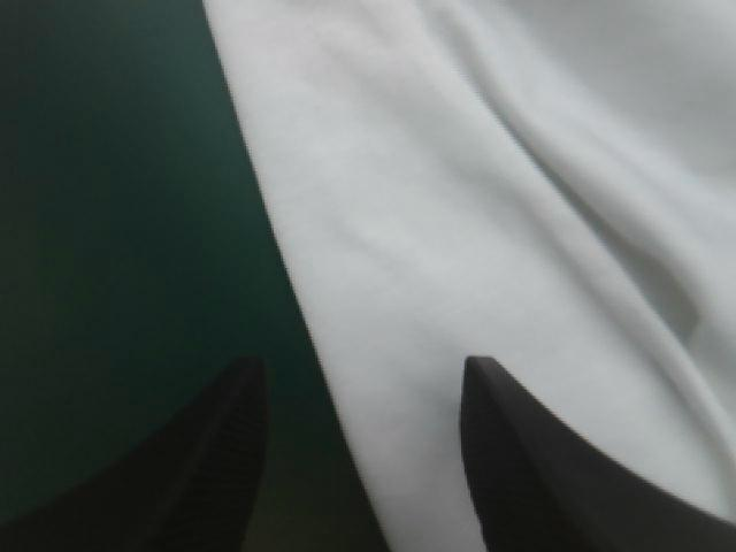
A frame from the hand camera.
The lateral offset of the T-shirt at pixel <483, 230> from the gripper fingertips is 1.1 inches to the right.
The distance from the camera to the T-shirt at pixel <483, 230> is 5.4 inches.
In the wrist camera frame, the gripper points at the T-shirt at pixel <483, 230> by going up.
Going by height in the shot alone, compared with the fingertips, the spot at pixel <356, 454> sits lower.
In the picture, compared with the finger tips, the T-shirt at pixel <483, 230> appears higher.
